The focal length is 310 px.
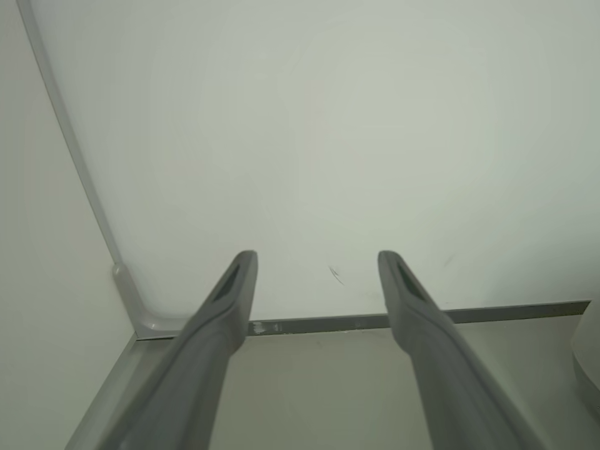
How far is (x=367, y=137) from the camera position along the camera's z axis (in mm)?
612

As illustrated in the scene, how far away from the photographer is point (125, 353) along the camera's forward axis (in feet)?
2.356

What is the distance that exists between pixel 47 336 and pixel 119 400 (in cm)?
23.3

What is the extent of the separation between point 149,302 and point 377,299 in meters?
0.596

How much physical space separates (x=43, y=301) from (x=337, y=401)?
1.936 feet

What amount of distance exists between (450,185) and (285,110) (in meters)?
0.382

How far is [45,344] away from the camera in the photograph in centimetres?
51.6

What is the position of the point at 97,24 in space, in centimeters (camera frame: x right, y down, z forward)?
(-36.6, -36.2, 56.7)

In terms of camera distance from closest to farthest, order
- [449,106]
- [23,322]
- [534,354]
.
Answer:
[23,322], [449,106], [534,354]

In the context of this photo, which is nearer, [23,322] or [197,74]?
[23,322]

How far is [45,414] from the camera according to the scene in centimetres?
48.9

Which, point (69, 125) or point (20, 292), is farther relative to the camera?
point (69, 125)

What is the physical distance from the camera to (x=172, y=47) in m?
0.573

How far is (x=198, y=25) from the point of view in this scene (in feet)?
1.824

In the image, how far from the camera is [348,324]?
81.3cm

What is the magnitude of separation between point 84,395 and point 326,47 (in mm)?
796

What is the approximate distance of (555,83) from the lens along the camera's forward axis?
0.540 m

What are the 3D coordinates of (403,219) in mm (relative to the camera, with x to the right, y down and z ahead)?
(237, -12, 680)

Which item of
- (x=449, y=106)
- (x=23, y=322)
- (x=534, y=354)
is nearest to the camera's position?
(x=23, y=322)

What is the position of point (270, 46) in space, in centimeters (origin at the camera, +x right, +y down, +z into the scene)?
(-5.3, -32.2, 56.1)

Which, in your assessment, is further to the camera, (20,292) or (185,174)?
(185,174)

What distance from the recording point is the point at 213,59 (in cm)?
57.7

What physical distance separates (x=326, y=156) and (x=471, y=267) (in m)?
0.460
